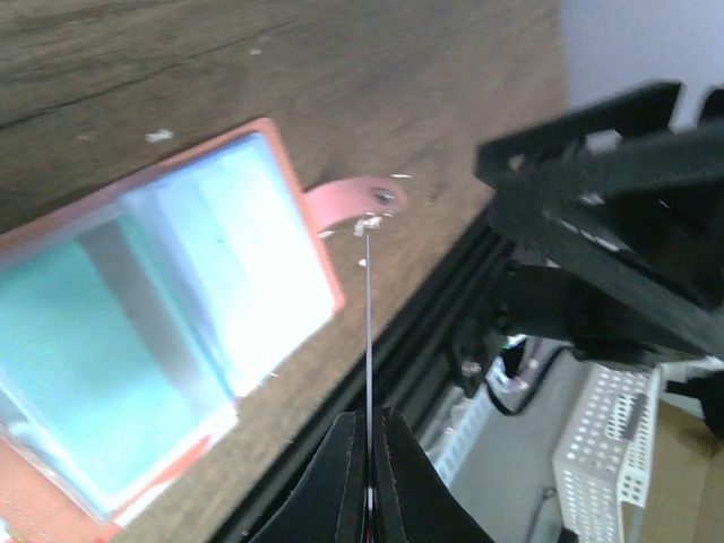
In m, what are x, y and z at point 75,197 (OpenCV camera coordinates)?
(-0.097, -0.026, 0.147)

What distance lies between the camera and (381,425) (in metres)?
0.082

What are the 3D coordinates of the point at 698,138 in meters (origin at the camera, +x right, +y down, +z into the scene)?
(0.076, -0.032, 0.101)

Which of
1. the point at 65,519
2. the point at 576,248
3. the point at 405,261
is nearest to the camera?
the point at 576,248

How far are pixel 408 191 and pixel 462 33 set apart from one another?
5.33 inches

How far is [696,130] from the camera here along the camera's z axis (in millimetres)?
102

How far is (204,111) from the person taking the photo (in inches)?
7.03

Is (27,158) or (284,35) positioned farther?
(284,35)

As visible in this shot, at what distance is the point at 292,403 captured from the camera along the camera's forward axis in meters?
0.230

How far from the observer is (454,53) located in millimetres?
319

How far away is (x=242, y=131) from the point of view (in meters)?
0.191

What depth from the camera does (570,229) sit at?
0.122m

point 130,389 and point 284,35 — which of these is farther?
point 284,35

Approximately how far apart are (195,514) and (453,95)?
304mm

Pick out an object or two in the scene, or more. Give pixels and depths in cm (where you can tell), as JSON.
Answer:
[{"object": "thin held card", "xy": [368, 341]}, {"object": "table", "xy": [341, 68], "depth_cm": 23.5}, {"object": "open card holder", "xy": [296, 192], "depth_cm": 21.3}]

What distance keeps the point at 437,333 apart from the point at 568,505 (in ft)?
1.474

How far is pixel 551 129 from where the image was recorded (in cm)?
17.2

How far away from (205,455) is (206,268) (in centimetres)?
8.4
